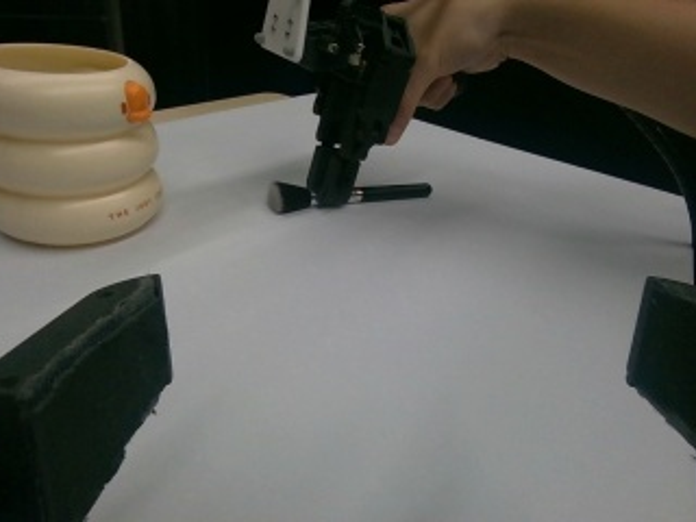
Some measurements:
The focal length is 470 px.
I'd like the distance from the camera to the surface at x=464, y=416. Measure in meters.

Roughly 0.219 meters

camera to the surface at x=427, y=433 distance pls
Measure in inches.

Roughly 8.2 inches

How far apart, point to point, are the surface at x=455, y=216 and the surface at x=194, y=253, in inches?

Roughly 8.5 inches

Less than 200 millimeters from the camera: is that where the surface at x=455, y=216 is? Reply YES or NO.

NO

